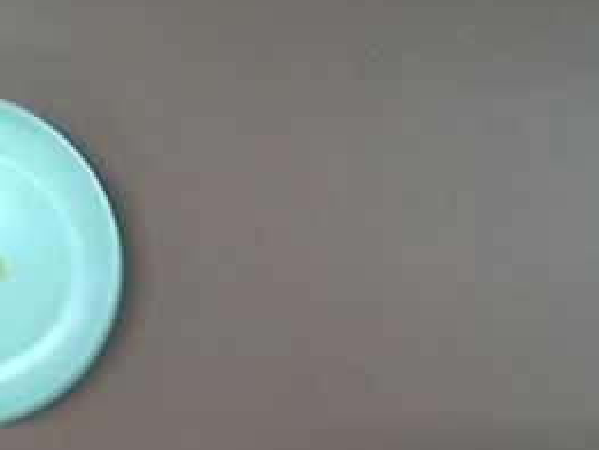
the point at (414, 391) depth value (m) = 0.583
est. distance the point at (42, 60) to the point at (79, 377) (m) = 0.197
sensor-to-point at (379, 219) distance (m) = 0.583
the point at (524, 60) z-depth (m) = 0.601
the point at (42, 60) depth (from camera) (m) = 0.549
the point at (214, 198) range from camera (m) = 0.565
